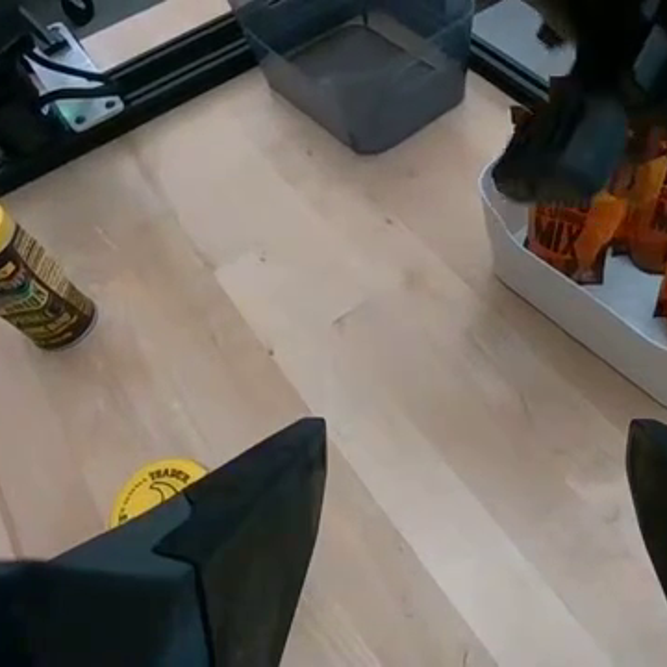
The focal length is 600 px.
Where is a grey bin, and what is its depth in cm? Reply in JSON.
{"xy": [377, 49], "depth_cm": 59.0}
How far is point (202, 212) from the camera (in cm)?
49.4
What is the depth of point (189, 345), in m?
0.425
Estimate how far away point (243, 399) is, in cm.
39.8
